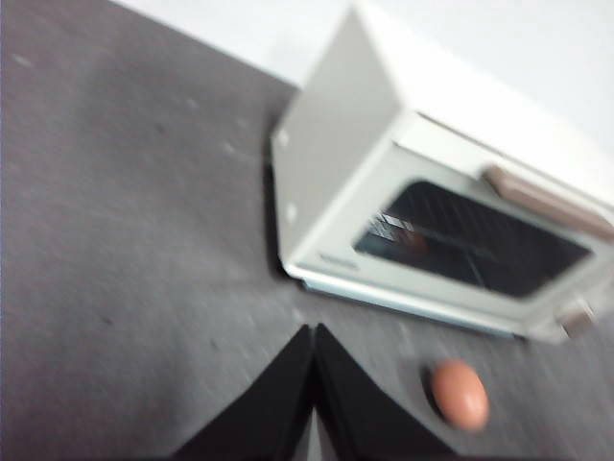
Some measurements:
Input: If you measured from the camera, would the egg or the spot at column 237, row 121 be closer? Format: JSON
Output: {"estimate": "egg"}
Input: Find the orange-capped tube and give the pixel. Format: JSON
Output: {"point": null}
